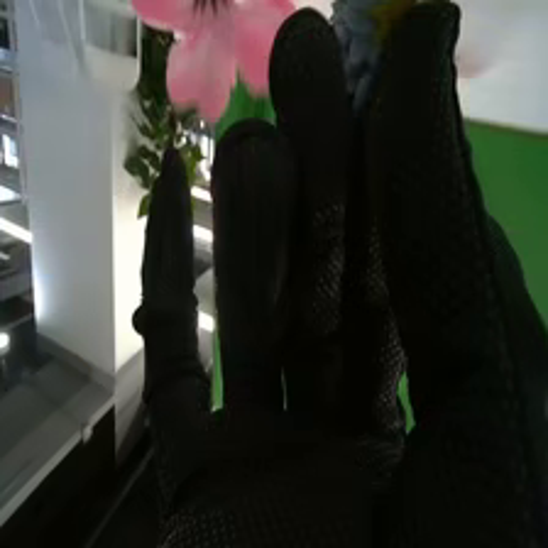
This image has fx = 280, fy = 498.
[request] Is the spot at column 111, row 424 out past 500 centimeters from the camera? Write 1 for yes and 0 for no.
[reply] 0
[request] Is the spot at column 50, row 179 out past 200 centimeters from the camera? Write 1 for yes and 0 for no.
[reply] 1
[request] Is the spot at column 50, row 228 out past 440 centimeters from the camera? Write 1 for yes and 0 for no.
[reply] 0
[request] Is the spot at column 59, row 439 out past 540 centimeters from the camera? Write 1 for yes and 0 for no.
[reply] 0
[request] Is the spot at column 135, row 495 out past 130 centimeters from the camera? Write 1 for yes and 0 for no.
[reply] 1
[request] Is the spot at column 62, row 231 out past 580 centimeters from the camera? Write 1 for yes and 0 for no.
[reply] 0
